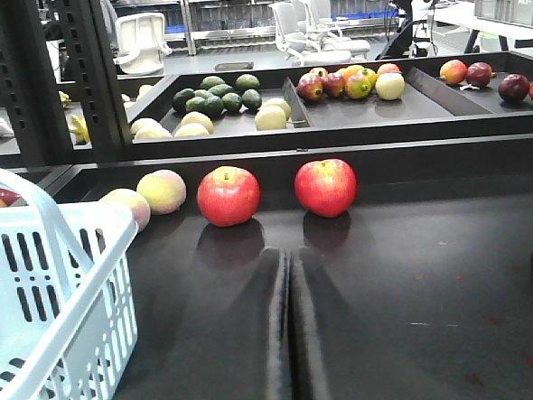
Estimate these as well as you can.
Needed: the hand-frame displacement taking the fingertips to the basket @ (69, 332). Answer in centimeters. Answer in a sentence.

The move that takes the tool tip to the basket @ (69, 332), in its own frame, is 14.6 centimetres left, 14.1 centimetres down and 14.6 centimetres forward.

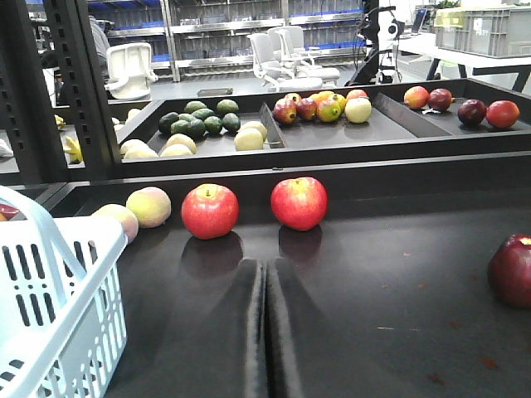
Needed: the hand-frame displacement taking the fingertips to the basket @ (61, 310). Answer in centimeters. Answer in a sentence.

The move that takes the tool tip to the basket @ (61, 310), in its own frame, is 15.3 centimetres left, 13.1 centimetres down and 16.2 centimetres forward.

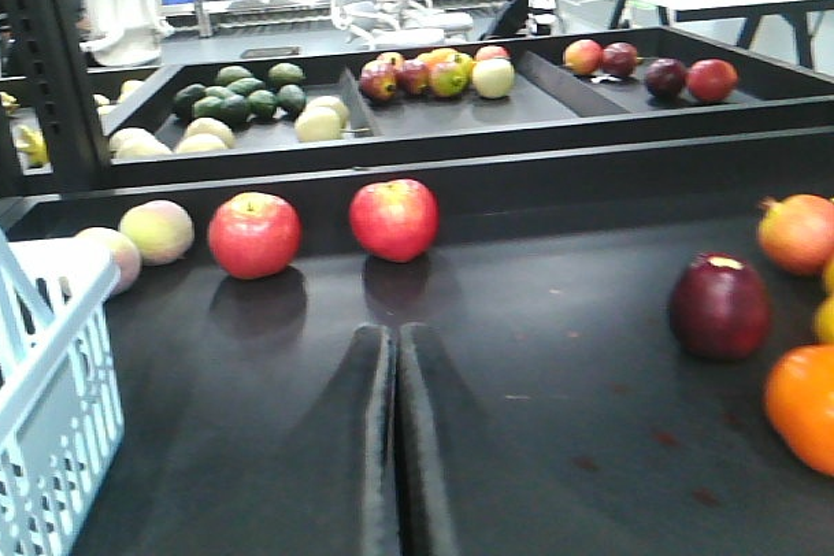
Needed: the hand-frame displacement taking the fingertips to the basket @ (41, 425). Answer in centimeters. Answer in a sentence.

The move that takes the tool tip to the basket @ (41, 425), in its own frame, is 19.4 centimetres left, 17.9 centimetres down and 21.3 centimetres forward.

